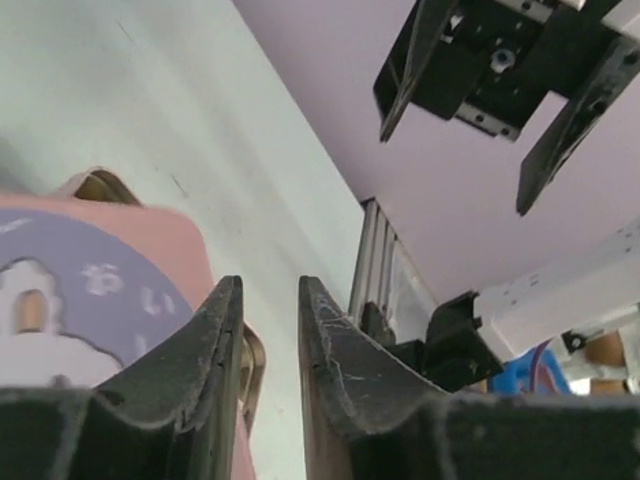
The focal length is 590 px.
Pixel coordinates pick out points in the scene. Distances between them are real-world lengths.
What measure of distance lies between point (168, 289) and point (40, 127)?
0.549 feet

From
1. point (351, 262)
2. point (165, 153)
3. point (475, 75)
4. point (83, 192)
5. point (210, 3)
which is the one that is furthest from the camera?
point (351, 262)

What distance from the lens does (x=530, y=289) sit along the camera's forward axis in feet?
1.895

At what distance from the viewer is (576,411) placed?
35mm

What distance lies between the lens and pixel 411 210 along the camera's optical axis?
90.8cm

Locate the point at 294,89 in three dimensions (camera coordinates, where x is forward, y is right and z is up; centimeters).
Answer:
(80.3, -3.7, 20.9)

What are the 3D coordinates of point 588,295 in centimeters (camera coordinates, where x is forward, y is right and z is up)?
(54.9, 24.2, -4.9)

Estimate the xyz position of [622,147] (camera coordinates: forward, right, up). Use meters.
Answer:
(0.787, 0.395, 0.121)

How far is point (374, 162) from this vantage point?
86.4cm

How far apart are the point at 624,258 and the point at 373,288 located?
0.325 meters

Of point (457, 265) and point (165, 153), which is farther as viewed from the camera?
point (457, 265)

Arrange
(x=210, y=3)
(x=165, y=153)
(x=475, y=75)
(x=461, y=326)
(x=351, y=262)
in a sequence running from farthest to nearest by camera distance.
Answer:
(x=351, y=262)
(x=210, y=3)
(x=461, y=326)
(x=165, y=153)
(x=475, y=75)

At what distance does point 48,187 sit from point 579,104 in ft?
1.099

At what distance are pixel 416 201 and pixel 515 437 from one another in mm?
877

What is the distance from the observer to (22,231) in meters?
0.252

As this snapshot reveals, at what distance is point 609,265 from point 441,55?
0.873 ft

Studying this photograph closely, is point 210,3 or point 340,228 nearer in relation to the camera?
point 210,3

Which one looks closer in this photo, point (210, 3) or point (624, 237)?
point (624, 237)

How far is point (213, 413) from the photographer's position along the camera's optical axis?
0.226 ft

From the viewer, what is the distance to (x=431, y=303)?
98.5 centimetres

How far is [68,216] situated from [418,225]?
706 millimetres

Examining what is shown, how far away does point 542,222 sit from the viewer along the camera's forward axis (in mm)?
886

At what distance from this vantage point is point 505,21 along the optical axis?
0.375m
